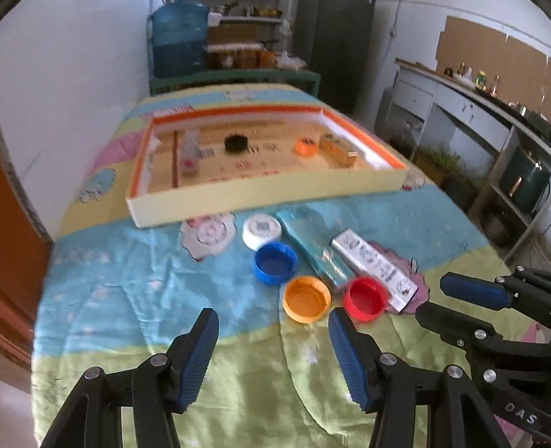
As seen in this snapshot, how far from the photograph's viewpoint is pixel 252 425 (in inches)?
3.65

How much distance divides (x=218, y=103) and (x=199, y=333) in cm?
52.2

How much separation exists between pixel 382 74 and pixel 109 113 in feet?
7.679

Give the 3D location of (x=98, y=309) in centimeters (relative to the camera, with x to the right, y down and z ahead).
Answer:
(-12.7, 5.7, 12.8)

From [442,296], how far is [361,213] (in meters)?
0.113

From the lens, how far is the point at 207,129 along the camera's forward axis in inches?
13.83

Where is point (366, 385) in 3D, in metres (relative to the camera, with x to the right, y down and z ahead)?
(0.030, 0.052, 0.061)

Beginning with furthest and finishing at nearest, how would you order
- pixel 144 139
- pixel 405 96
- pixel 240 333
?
pixel 405 96 → pixel 144 139 → pixel 240 333

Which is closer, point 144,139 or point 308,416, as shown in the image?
point 308,416

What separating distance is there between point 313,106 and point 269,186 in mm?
276

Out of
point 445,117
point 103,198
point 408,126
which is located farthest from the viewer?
point 408,126

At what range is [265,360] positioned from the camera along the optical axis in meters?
0.122

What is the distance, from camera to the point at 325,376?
117 mm

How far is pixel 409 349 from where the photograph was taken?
0.129 metres

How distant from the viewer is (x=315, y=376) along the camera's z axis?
0.116 m

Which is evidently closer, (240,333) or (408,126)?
(240,333)

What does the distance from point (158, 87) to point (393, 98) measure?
137.9cm

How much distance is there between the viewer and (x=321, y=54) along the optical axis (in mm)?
1693

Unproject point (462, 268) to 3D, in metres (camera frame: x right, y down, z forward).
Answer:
(0.196, 0.039, 0.190)

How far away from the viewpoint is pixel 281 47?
1.756 metres

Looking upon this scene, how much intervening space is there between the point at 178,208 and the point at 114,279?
78 millimetres

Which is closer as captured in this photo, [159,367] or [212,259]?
[159,367]

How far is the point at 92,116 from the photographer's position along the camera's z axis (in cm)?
27.8
